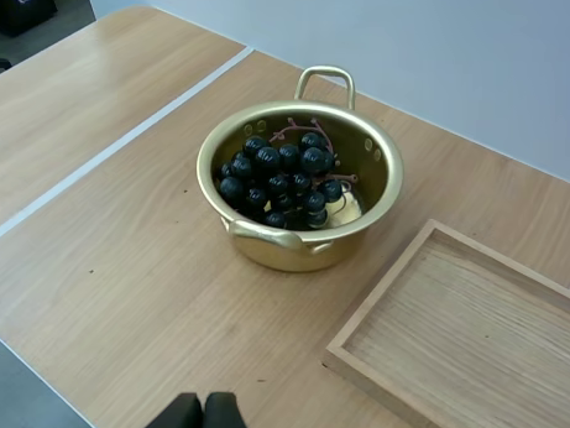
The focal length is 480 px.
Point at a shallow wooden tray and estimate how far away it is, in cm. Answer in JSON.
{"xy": [505, 365], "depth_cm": 35.3}
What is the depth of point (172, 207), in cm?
46.1
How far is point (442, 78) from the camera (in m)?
0.482
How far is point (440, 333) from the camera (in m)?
0.368
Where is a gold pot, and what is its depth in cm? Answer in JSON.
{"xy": [370, 157], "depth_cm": 42.4}
